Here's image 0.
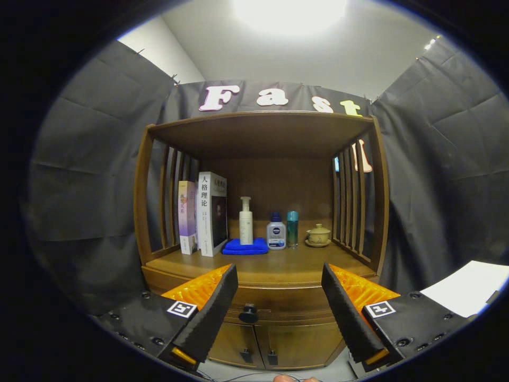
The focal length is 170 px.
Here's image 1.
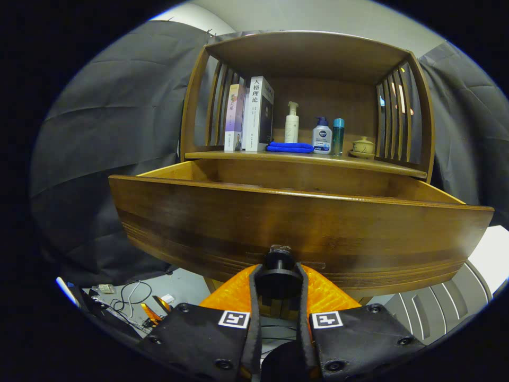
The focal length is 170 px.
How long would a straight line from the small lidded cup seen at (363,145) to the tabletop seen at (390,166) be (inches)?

about 8.5 inches

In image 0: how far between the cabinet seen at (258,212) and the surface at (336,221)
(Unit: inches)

about 11.0 inches

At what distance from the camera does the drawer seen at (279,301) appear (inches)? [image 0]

about 9.5 inches

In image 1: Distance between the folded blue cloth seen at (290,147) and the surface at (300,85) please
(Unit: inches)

about 12.9 inches

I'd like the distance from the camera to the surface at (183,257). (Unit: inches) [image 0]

about 15.3 inches

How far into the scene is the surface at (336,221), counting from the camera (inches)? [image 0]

about 21.5 inches

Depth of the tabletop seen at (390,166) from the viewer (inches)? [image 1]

about 10.2 inches

